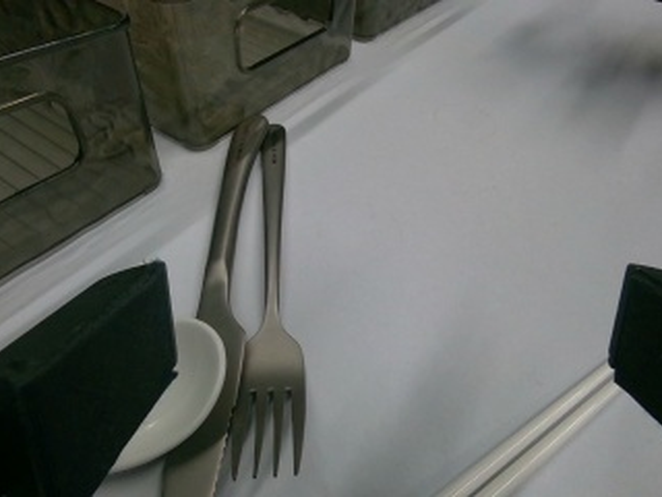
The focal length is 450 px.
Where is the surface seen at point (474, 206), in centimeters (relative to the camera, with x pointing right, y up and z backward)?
(7.5, 2.2, -22.9)

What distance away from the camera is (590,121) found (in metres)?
0.292

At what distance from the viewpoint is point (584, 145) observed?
0.272m

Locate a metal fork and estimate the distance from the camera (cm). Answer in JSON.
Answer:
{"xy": [269, 382], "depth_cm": 15.8}

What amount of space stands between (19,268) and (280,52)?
169mm

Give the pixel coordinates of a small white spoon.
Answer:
[176,394]

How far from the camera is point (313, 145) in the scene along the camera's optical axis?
25.3 cm

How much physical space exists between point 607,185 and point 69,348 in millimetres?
272

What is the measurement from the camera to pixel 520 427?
15.4 cm

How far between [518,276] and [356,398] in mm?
95

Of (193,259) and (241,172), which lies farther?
(241,172)

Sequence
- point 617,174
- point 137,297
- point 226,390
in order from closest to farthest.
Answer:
point 137,297, point 226,390, point 617,174

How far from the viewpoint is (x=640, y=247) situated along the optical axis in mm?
216

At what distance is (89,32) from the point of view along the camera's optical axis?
159mm

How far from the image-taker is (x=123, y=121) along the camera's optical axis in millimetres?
187

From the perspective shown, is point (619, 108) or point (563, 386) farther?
point (619, 108)

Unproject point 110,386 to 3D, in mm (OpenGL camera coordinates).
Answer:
(-33, -21, -70)

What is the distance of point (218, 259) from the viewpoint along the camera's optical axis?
190mm

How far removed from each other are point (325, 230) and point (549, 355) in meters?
0.109
